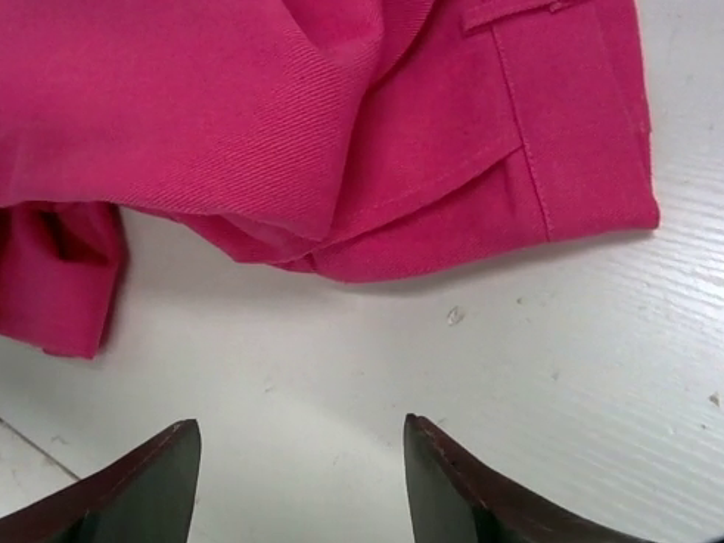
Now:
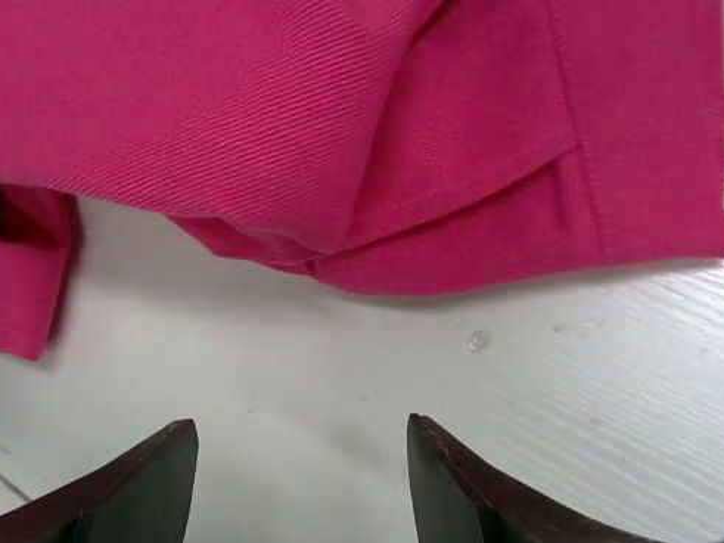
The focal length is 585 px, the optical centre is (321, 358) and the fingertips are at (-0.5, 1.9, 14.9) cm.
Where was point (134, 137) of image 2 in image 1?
[163, 157]
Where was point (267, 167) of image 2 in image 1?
[264, 171]
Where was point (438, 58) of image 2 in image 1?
[408, 88]
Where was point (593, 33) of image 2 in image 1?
[530, 59]
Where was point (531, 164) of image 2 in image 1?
[484, 164]
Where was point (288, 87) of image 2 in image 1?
[277, 111]
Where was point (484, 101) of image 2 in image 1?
[445, 119]
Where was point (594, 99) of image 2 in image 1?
[534, 110]
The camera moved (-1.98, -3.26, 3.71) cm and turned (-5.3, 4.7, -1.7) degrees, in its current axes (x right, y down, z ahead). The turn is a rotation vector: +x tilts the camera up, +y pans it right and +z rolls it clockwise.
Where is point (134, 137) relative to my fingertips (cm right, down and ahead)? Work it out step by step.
Same point in image 1: (163, 157)
Lens distortion: small
Corrected for the turn = (163, 157) rotated by (5.3, -4.7, 1.7) degrees = (110, 82)
Disparity in y = 82 − 137 = -55 px
Pixels from centre = 82 − 358 = -276 px
Depth = (focal length × move down − pixels from centre × move ahead) ÷ disparity = (585 × (-3.26) − (-276) × 3.71) ÷ (-55) = (-1907.1 − (-1023.96)) ÷ (-55) = -883.14 ÷ (-55) = 16.1 cm
Right of the camera = (x − centre x) × depth ÷ focal length = (134 − 321) × 16.1 ÷ 585 = -5.1 cm
Down from the camera = (y − centre y) × depth ÷ focal length = (137 − 358) × 16.1 ÷ 585 = -6.1 cm
From the fingertips = (right, down, depth) − fingertips = (-5.1, -6.1, 16.1) − (-0.5, 1.9, 14.9) = (-4.6, -8.0, 1.2) cm
Is that point where the fingertips would close? no
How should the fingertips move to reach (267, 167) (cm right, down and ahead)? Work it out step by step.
Same point in image 1: (264, 171)
Lens distortion: small
Corrected for the turn = (264, 171) rotated by (5.3, -4.7, 1.7) degrees = (219, 104)
Disparity in y = 104 − 167 = -63 px
Pixels from centre = 104 − 358 = -254 px
Depth = (focal length × move down − pixels from centre × move ahead) ÷ disparity = (585 × (-3.26) − (-254) × 3.71) ÷ (-63) = (-1907.1 − (-942.34)) ÷ (-63) = -964.76 ÷ (-63) = 15.3 cm
Right of the camera = (x − centre x) × depth ÷ focal length = (267 − 321) × 15.3 ÷ 585 = -1.4 cm
Down from the camera = (y − centre y) × depth ÷ focal length = (167 − 358) × 15.3 ÷ 585 = -5.0 cm
From the fingertips = (right, down, depth) − fingertips = (-1.4, -5.0, 15.3) − (-0.5, 1.9, 14.9) = (-0.9, -6.9, 0.4) cm
Is that point where the fingertips would close? no
